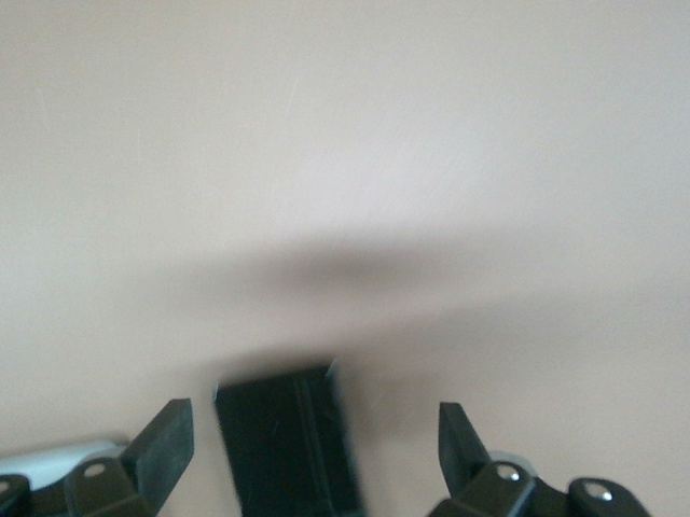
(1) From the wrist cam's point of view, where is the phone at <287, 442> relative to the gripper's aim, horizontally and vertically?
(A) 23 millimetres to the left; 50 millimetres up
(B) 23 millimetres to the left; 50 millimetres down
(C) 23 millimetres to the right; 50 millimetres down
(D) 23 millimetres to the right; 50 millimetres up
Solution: (B) 23 millimetres to the left; 50 millimetres down
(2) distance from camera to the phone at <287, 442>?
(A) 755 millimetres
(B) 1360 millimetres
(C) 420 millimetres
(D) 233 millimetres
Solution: (D) 233 millimetres
